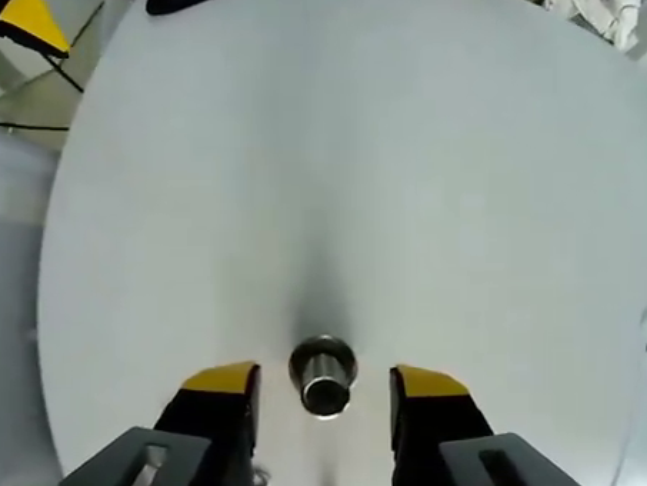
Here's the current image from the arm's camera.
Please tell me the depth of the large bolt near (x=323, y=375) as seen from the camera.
10.3 centimetres
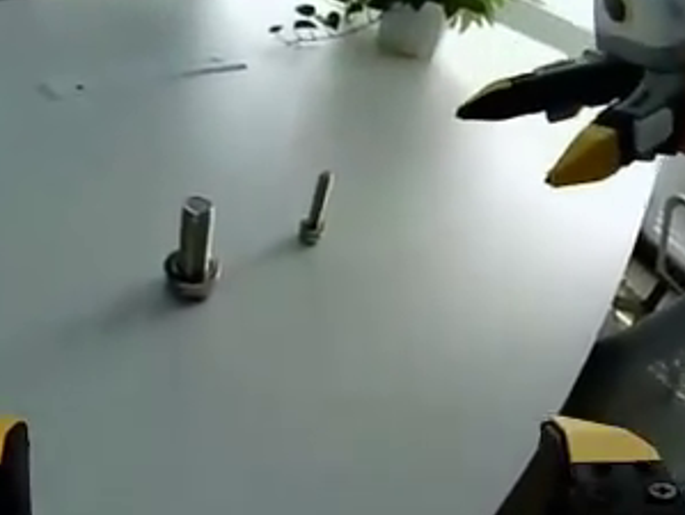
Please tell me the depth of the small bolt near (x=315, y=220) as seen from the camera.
37.1 centimetres
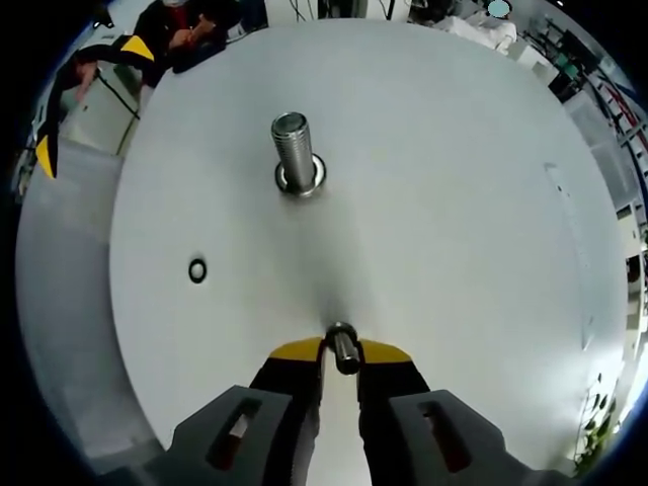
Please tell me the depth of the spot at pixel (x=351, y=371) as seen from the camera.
8.6 centimetres
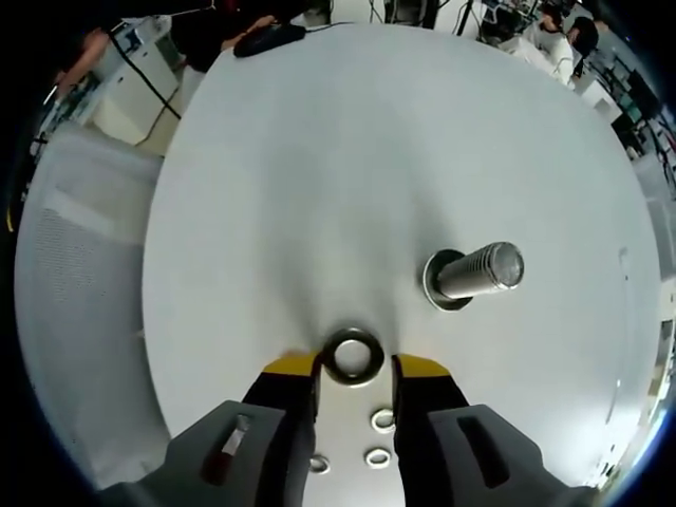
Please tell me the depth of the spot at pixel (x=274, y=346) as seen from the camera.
12.4 centimetres
